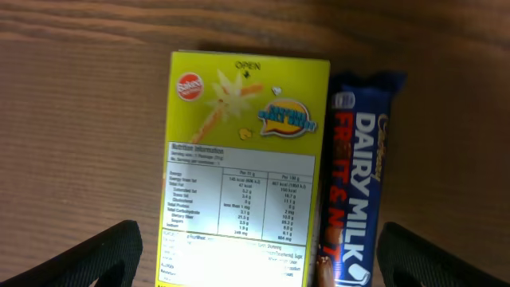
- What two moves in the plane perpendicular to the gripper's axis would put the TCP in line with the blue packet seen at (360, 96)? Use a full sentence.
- To line the gripper up with the blue packet seen at (360, 96) in its own frame, it should move 0.051 meters right and 0.038 meters up.
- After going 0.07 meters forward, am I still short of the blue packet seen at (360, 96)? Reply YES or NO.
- NO
